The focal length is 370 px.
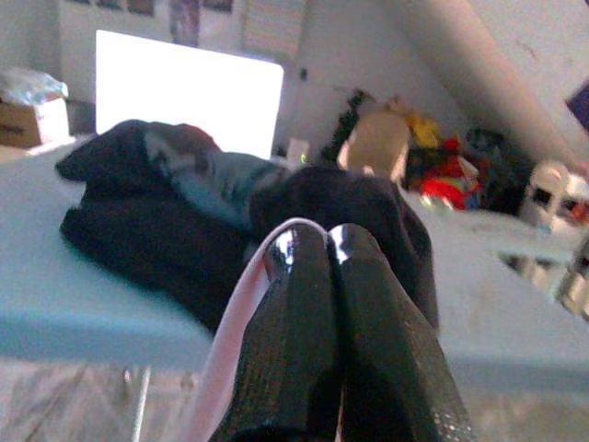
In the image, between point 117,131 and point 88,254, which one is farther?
point 117,131

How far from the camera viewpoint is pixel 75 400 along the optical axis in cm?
101.0

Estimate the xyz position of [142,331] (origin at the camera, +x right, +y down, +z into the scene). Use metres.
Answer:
(-0.102, 0.078, 0.249)

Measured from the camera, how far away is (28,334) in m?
0.238

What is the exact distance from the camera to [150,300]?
0.855ft

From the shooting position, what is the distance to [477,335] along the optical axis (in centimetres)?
30.6

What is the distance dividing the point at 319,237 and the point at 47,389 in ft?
4.116

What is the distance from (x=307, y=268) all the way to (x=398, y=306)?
0.061 ft

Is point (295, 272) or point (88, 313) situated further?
point (88, 313)

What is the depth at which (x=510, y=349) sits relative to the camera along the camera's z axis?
302 millimetres

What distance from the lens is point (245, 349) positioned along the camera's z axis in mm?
63

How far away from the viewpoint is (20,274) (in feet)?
0.857

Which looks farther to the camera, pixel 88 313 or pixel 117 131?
pixel 117 131

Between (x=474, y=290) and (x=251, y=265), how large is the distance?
0.349 meters

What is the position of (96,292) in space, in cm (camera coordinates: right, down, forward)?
(-13.8, 5.4, 26.0)

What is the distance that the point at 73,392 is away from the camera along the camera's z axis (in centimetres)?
103.1

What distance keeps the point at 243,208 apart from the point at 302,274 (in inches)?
10.98

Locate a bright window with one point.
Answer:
(183, 88)
